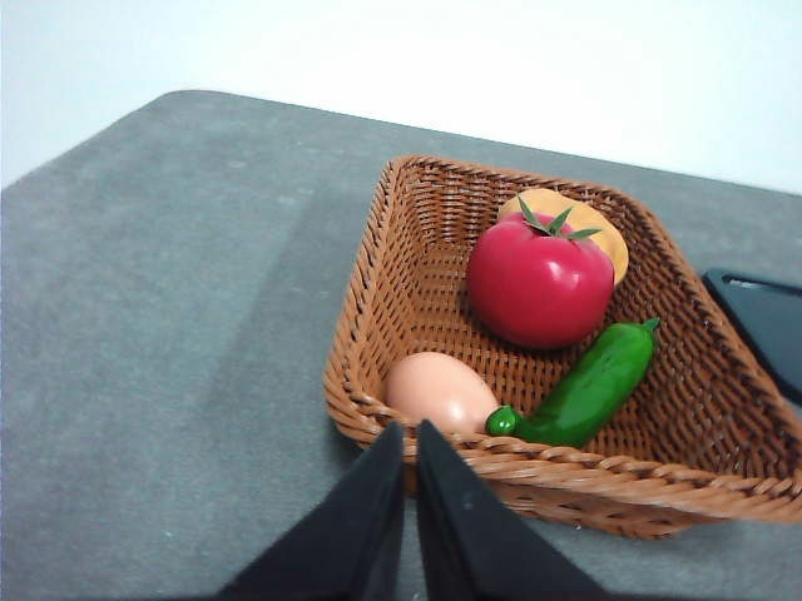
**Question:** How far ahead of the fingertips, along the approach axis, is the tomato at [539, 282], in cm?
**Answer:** About 18.1 centimetres along the axis.

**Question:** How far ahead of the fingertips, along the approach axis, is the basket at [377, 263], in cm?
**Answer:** About 16.9 centimetres along the axis.

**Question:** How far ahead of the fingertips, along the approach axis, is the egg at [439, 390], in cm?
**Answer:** About 10.8 centimetres along the axis.

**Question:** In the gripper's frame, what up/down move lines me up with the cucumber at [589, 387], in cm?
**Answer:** The gripper should go 6.4 centimetres down.

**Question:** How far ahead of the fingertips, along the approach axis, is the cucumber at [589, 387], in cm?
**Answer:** About 13.8 centimetres along the axis.

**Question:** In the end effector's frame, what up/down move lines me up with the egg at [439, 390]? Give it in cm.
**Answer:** In the gripper's frame, the vertical correction needed to align with the egg at [439, 390] is 4.9 centimetres down.

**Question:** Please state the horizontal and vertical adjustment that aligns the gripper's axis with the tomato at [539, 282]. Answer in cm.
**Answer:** Go 6.7 centimetres to the right and 2.5 centimetres down.

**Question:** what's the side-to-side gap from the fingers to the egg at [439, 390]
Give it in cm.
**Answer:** Should be 1.1 centimetres to the right.

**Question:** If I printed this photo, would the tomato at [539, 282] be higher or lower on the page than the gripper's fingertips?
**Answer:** In the photo, the tomato at [539, 282] appears higher than the gripper's fingertips.

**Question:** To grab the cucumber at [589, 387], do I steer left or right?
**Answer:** For the cucumber at [589, 387], it's right.

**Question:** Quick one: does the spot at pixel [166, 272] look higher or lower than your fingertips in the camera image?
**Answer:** In the camera image, the spot at pixel [166, 272] appears higher than the fingertips.

